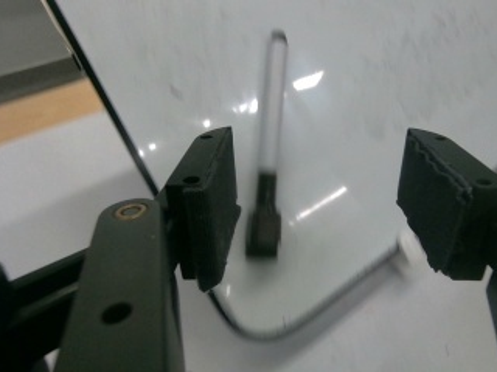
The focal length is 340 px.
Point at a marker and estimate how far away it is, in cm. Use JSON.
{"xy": [272, 140], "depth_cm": 18.3}
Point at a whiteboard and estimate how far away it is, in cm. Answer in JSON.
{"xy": [420, 86], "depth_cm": 23.2}
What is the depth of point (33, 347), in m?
0.067
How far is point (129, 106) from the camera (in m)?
0.154
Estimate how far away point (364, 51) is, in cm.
21.3
